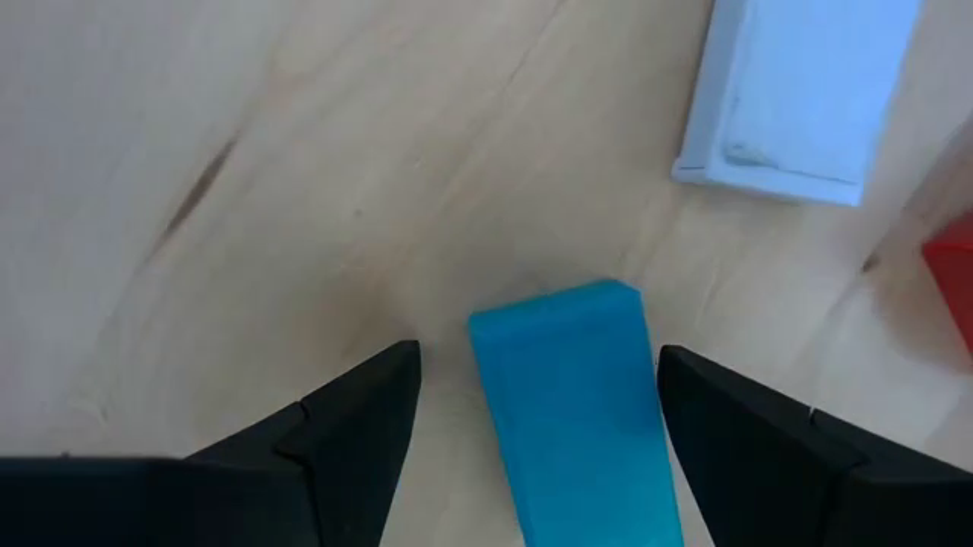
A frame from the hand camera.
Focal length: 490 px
If the pale blue block near (563, 350) and the white block near (801, 55) got mixed up and traded places, where would the pale blue block near (563, 350) sit relative to the white block near (801, 55) afterward, left or right?
right
Which side of the white block near (801, 55) do I nudge, right or left, so it ends up farther from the middle of the image?
left
A scanner reads this picture one horizontal line at a time, beginning with the top line. Which of the white block near (801, 55) or the pale blue block near (563, 350) does it reach first?
the white block
